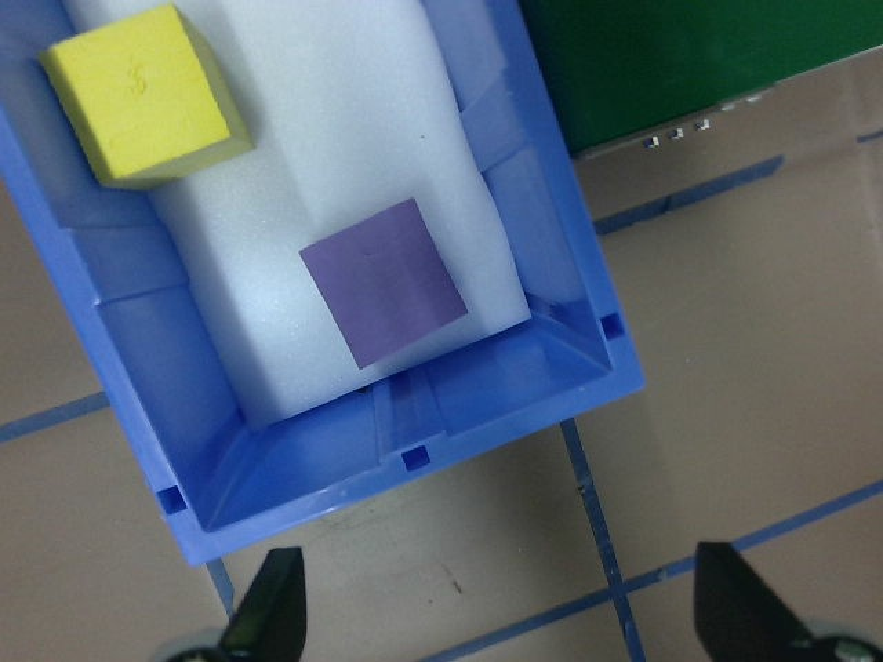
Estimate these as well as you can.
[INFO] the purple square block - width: 5.9cm
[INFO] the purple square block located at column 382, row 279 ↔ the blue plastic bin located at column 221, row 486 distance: 12.1cm
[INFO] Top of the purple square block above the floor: 8.6cm
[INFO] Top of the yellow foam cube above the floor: 9.5cm
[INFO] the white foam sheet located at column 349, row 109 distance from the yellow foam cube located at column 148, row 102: 10.4cm
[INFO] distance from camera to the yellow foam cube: 27.5cm
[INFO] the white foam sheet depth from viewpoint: 34.2cm
